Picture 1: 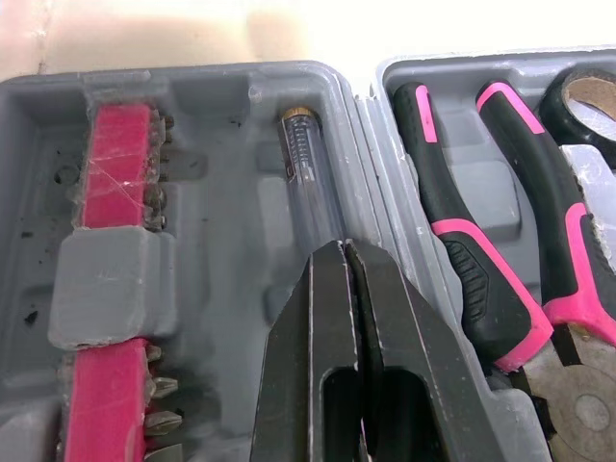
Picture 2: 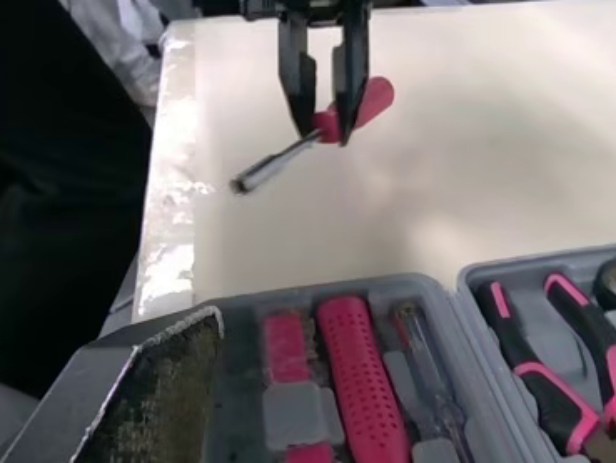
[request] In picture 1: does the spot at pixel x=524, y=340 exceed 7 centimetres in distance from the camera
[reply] Yes.
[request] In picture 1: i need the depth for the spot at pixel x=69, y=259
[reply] 9.9 centimetres.
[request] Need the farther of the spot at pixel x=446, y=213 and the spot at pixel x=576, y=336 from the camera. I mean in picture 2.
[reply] The spot at pixel x=446, y=213.
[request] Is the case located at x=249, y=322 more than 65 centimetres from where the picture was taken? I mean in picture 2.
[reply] No.
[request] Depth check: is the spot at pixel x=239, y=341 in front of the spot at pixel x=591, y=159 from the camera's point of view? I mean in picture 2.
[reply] Yes.
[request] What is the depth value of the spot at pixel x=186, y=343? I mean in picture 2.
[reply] 8.7 centimetres.
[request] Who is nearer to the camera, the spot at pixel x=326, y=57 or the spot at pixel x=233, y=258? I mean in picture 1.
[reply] The spot at pixel x=233, y=258.
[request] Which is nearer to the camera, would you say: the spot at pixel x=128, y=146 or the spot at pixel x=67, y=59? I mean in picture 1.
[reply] The spot at pixel x=128, y=146.
